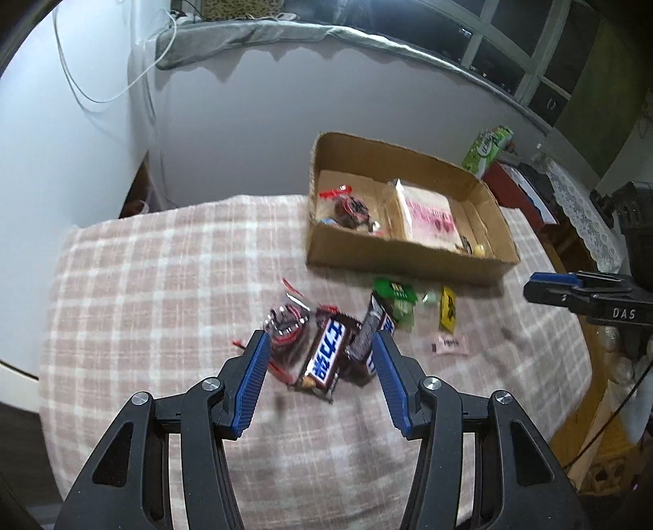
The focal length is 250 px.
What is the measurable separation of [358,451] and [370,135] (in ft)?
2.52

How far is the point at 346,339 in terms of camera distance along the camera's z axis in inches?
7.83

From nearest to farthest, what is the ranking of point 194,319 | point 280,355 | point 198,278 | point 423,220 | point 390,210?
1. point 280,355
2. point 194,319
3. point 198,278
4. point 423,220
5. point 390,210

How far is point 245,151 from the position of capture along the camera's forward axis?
632mm

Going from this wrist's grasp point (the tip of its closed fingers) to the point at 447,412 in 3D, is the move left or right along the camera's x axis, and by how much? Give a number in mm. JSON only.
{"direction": "right", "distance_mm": 38}

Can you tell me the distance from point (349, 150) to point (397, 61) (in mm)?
455

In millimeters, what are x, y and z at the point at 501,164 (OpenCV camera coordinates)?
(664, -395, 695)

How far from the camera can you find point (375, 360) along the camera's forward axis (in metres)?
0.11

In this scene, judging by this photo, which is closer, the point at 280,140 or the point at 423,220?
the point at 423,220

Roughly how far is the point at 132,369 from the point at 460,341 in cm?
32.5

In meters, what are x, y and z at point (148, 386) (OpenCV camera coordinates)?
(-0.146, 0.097, 0.158)

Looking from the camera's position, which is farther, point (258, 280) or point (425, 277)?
point (425, 277)

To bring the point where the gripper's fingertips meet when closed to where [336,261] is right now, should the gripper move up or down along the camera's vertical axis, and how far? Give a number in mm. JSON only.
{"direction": "up", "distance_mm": 45}

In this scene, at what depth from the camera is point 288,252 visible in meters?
0.26

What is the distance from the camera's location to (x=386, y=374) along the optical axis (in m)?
0.09

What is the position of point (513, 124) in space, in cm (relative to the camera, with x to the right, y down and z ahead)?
(77.3, -59.4, 66.2)

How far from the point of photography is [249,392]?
0.08 metres

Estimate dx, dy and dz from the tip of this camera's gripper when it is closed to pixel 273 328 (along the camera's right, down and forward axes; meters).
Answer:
(-0.036, 0.007, 0.050)

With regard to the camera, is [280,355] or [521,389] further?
[521,389]

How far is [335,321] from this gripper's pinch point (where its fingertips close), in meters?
0.08

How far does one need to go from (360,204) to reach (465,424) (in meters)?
0.23

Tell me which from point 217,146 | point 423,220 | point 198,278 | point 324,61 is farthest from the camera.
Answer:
point 217,146

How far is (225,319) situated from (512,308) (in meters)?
0.36

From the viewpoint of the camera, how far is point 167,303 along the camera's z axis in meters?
0.20

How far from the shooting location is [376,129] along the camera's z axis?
65.9 cm

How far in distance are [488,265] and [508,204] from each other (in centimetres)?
69.6

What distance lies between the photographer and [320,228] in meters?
0.20
